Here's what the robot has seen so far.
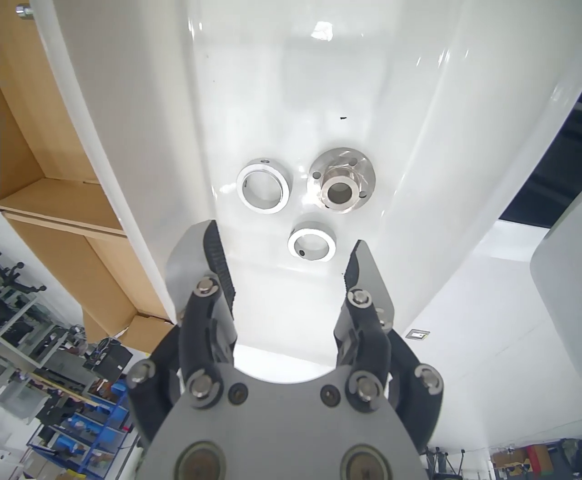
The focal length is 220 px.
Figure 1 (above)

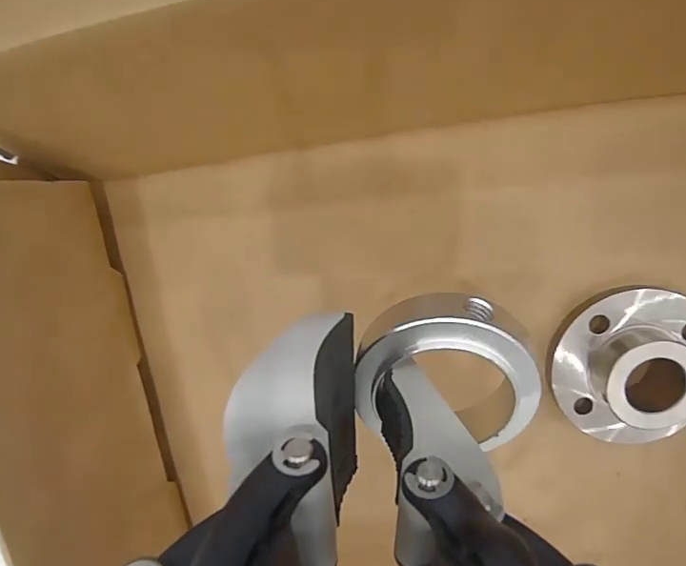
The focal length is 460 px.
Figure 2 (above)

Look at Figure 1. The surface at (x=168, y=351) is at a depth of 7.6 centimetres.
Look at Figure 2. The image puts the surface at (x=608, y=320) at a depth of 14.8 centimetres.
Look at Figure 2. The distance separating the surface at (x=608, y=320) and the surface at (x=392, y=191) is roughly 8.6 centimetres.
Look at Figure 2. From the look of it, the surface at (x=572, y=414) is 15.3 centimetres from the camera.
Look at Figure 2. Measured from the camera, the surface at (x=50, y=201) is 16.8 centimetres away.
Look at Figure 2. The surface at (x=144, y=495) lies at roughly 18.3 centimetres from the camera.
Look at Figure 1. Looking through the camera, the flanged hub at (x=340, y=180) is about 16.3 centimetres away.
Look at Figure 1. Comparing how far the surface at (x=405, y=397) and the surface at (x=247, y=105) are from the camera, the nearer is the surface at (x=405, y=397).
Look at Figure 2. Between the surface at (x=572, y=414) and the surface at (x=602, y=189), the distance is 7.7 centimetres.
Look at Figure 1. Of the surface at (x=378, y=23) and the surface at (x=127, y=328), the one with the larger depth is the surface at (x=127, y=328).
